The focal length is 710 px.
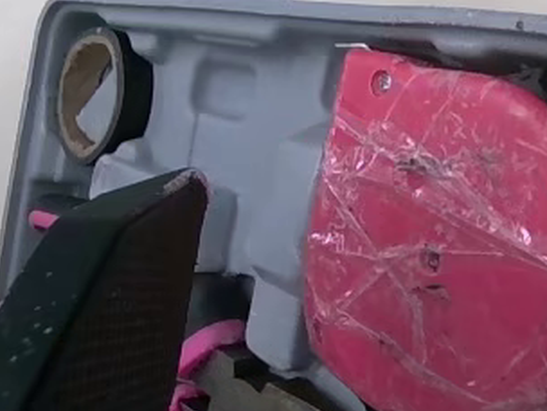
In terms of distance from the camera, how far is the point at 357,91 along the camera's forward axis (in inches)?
4.61

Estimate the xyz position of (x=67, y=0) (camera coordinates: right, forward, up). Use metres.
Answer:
(-0.055, 0.196, 0.055)

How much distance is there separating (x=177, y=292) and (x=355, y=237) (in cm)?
3.2

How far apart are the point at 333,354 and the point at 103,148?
9.4cm

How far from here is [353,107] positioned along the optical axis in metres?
0.117

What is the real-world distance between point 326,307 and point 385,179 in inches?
0.95

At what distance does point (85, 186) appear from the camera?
20.9cm

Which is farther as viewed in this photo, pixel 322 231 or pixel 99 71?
pixel 99 71

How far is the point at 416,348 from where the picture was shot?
106mm

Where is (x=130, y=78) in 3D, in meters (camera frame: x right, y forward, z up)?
(-0.035, 0.182, 0.032)

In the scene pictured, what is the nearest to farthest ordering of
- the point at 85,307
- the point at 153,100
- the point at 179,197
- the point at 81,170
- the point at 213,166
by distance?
the point at 85,307, the point at 179,197, the point at 213,166, the point at 153,100, the point at 81,170

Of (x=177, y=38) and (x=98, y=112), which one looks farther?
(x=98, y=112)

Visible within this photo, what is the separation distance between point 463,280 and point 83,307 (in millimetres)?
54

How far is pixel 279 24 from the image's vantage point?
138 mm

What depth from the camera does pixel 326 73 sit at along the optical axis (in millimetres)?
137

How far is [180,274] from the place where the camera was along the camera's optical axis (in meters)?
0.096

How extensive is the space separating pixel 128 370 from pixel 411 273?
0.046 meters

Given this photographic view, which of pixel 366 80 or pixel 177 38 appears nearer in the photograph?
pixel 366 80

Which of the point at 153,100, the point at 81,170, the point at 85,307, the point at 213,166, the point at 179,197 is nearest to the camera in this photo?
the point at 85,307

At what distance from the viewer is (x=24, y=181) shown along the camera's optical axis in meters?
0.210

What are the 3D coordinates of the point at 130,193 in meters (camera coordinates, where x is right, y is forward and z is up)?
(-0.017, 0.092, 0.002)

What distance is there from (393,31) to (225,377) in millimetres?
77

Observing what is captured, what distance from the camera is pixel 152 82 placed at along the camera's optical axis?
18.4 centimetres
